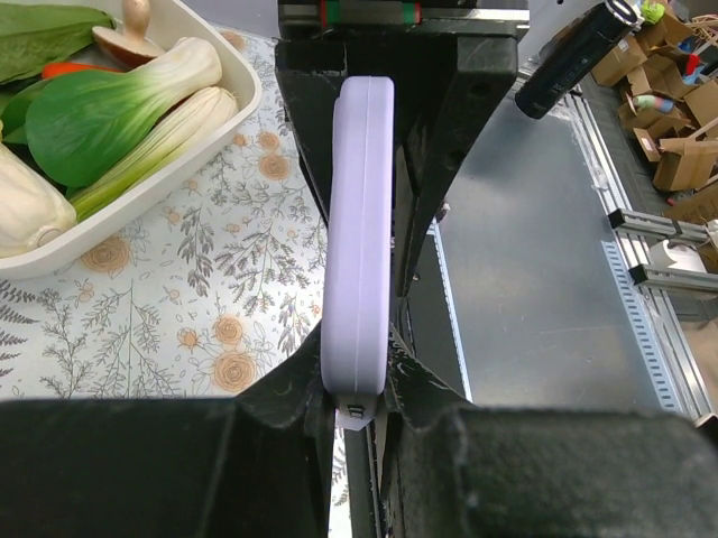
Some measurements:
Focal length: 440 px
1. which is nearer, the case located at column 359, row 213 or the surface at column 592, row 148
The case located at column 359, row 213
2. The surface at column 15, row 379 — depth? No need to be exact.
36 cm
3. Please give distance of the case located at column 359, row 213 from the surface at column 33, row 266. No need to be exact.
36 cm
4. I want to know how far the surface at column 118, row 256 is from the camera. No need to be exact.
43 cm
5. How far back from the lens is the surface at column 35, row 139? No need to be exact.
35 cm
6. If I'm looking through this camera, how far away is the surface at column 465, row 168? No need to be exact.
69 cm
